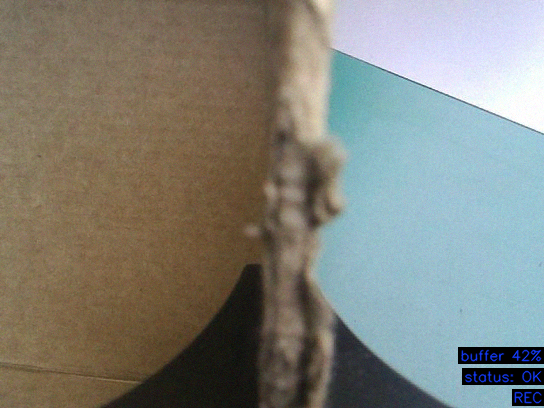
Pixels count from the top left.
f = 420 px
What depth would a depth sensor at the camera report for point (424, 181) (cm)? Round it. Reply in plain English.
Somewhere near 45cm.
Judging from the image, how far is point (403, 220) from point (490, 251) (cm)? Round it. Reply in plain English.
I get 9cm.
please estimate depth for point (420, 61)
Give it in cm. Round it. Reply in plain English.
51cm.
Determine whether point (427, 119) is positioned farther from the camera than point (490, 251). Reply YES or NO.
YES.
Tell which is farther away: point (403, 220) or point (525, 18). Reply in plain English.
Looks like point (525, 18).
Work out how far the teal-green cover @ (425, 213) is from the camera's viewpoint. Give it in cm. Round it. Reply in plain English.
About 43cm from the camera.
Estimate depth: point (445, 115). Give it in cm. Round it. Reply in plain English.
Close to 48cm.
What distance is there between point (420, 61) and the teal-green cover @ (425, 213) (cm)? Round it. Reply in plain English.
20cm or so.
